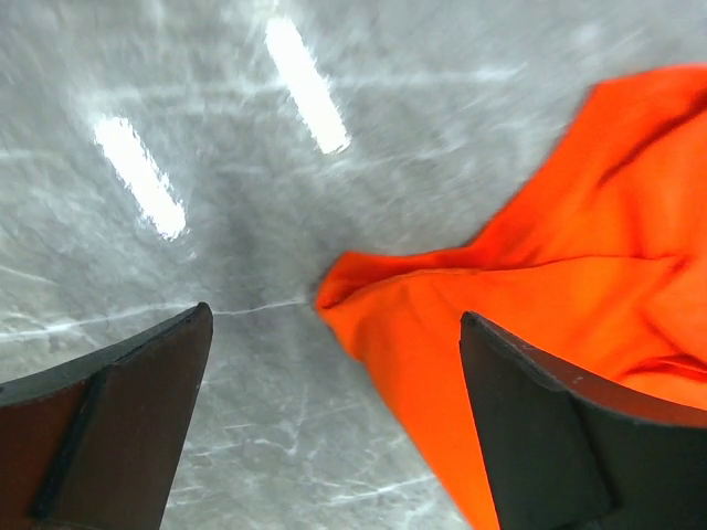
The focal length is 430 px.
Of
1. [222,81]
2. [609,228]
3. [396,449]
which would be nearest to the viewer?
[222,81]

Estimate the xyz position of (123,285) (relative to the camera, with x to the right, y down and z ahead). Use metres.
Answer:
(-0.108, 0.008, 0.202)

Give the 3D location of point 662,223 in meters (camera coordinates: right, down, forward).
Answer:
(0.171, -0.024, 0.236)

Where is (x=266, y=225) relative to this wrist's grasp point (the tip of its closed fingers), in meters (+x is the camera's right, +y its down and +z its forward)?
(-0.035, -0.038, 0.059)

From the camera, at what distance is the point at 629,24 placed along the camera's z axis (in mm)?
218

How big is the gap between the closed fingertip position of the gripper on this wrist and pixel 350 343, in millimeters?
77

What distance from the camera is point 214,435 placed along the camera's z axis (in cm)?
23.4

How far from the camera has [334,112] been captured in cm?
20.0

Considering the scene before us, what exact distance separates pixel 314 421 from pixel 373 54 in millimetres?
193

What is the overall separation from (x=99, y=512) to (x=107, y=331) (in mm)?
139

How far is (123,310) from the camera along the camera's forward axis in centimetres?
20.5

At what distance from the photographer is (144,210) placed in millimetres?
195

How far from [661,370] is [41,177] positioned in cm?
34.7

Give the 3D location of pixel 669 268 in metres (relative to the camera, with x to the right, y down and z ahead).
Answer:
(0.182, 0.001, 0.245)

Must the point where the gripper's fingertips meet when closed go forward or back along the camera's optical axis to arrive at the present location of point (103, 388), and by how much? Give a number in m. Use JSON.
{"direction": "back", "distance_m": 0.064}

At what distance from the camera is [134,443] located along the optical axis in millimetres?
98

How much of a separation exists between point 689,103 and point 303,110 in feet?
0.657

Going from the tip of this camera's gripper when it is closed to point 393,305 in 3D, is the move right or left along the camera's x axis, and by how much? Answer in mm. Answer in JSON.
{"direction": "right", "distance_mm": 27}

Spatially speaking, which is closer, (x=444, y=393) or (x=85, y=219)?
(x=85, y=219)

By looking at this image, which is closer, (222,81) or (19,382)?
(19,382)

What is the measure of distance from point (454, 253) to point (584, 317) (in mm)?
88

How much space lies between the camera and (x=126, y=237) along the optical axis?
0.197 metres

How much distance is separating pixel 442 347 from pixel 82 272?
0.591ft

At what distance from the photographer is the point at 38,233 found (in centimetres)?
18.9

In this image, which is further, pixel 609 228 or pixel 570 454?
pixel 609 228

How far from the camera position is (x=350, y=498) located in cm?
26.4

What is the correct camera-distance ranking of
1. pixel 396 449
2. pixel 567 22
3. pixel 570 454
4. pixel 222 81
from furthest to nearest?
pixel 396 449 → pixel 567 22 → pixel 222 81 → pixel 570 454
